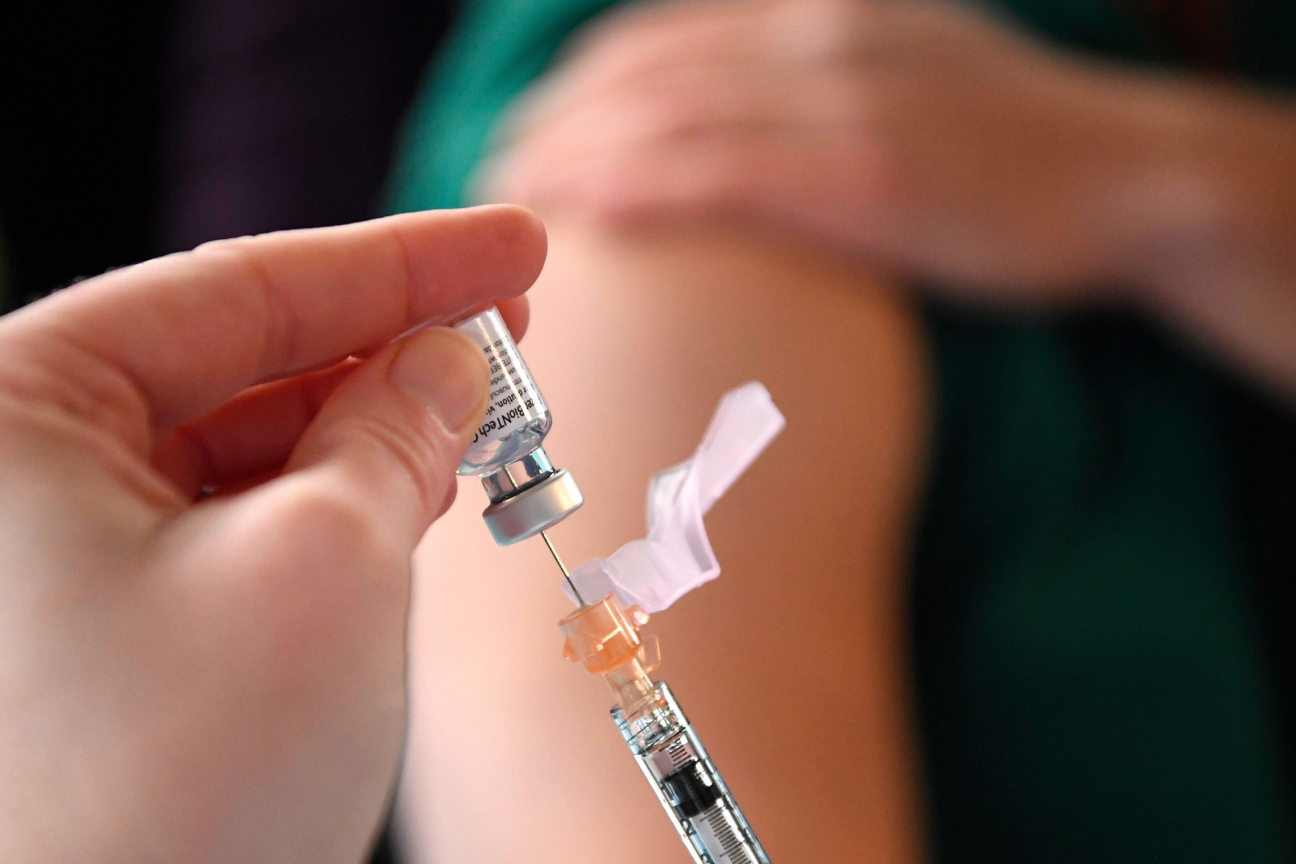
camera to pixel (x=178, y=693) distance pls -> ~6.7 inches.
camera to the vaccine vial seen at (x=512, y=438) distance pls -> ~8.0 inches.
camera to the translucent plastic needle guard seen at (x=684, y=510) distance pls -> ~7.8 inches.
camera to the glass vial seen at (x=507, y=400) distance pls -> ~7.9 inches.
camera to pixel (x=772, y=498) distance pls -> ~10.2 inches.
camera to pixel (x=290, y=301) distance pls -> ~7.9 inches.
